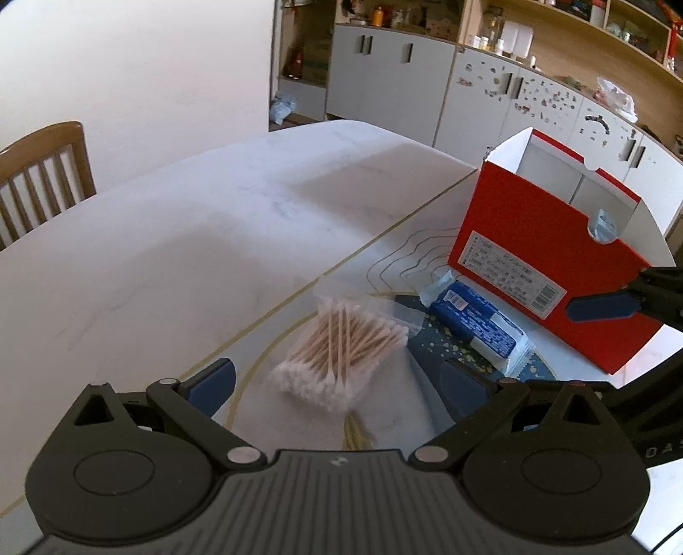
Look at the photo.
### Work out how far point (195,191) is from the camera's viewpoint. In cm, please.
33.6 cm.

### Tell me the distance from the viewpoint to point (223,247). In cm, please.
Close to 27.5 cm.

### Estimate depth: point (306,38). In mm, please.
The camera is 2067 mm from point (306,38).

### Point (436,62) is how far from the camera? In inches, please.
It's about 61.8 in away.

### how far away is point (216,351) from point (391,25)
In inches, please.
About 98.9 in apart.

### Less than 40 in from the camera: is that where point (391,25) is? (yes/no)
No.

